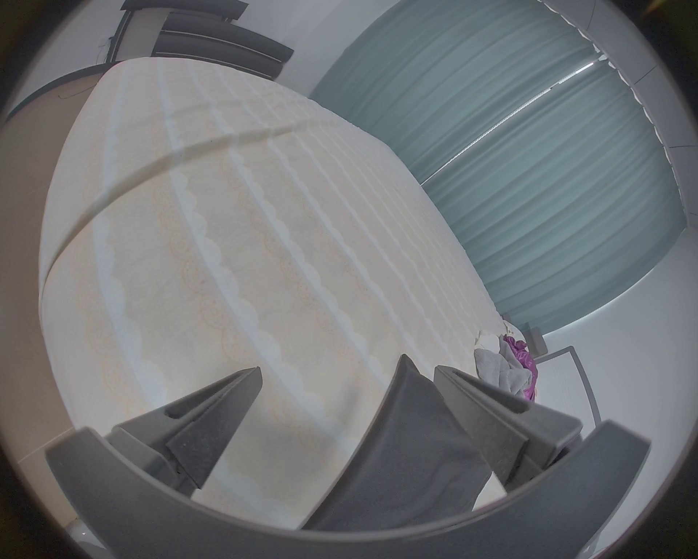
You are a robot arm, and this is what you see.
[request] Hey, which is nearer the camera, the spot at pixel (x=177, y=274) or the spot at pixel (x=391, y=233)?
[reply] spot at pixel (x=177, y=274)
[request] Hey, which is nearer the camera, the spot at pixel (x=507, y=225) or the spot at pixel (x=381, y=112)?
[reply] spot at pixel (x=507, y=225)
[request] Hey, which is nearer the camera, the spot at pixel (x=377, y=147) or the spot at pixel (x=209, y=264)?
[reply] spot at pixel (x=209, y=264)
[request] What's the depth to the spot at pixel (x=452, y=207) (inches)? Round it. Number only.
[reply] 51
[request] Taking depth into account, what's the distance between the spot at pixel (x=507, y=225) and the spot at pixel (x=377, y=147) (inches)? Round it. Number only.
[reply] 44
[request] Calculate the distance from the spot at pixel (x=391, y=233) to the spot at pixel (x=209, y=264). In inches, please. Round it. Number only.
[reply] 12
